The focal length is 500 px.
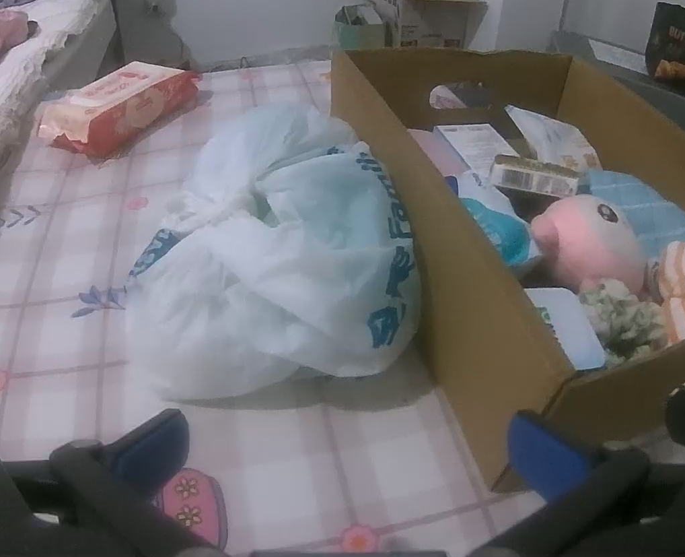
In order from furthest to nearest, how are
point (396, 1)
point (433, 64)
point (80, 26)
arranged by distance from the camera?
point (396, 1) → point (80, 26) → point (433, 64)

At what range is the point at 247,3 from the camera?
1.802 metres

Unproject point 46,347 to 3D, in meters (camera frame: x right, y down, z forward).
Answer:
(-0.225, 0.051, 0.331)

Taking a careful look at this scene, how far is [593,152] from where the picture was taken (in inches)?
17.82

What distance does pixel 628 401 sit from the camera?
0.222 m

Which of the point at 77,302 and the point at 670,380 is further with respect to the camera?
the point at 77,302

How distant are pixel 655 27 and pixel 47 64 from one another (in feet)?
4.430

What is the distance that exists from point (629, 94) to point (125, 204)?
51.3 centimetres

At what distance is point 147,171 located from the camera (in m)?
0.500

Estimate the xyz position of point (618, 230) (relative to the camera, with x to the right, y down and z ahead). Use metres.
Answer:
(0.195, -0.035, 0.317)

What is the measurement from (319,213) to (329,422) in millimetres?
127

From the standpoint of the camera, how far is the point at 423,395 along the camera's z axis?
1.039ft

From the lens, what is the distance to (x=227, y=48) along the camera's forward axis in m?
1.915

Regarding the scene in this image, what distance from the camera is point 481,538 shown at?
0.248 m

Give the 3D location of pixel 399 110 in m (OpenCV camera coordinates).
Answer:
(0.057, -0.169, 0.486)

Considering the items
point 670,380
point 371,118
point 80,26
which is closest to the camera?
point 670,380

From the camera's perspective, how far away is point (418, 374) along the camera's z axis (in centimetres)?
32.8

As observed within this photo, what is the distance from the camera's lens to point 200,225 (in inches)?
12.13

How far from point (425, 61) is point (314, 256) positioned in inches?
11.73

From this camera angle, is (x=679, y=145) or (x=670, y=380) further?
(x=679, y=145)

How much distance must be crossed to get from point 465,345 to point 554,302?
6.4 centimetres

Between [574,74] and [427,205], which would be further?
[574,74]

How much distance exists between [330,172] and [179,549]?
25.9 cm
